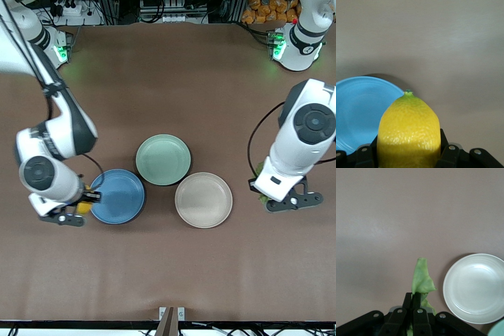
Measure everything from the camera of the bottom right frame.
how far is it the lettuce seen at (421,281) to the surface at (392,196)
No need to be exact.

~0.31 m

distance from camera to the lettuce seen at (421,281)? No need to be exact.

~0.17 m

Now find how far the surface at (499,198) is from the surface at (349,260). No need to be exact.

~0.47 m

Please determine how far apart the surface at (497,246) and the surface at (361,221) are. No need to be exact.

~0.40 m

